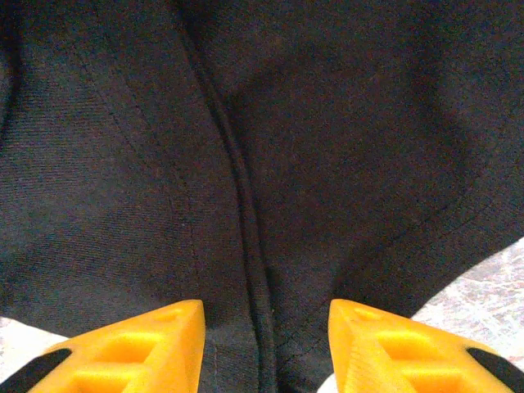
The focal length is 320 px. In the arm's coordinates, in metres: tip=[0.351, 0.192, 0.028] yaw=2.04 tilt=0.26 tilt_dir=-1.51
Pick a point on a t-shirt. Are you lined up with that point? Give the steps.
T-shirt: at (246, 205)
Spot straight below the gripper: (269, 305)
Offset right in the picture: about -0.006 m
Offset up in the picture: about 0.032 m
Picture right, in the arm's axes = (cos(yaw), sin(yaw)) = (cos(2.04), sin(2.04)) = (-0.452, 0.892)
Picture up, in the arm's axes = (-sin(yaw), cos(yaw)) = (-0.892, -0.452)
Move = offset right * picture right + offset up * picture up = -0.006 * (-0.452, 0.892) + 0.032 * (-0.892, -0.452) = (-0.026, -0.020) m
Goal = tip + move = (0.351, 0.192) + (-0.026, -0.020) = (0.325, 0.172) m
Length of the move = sqrt((-0.026)^2 + (-0.020)^2) = 0.033 m
Lined up (within 0.02 m)? 0.033 >= 0.02, so no
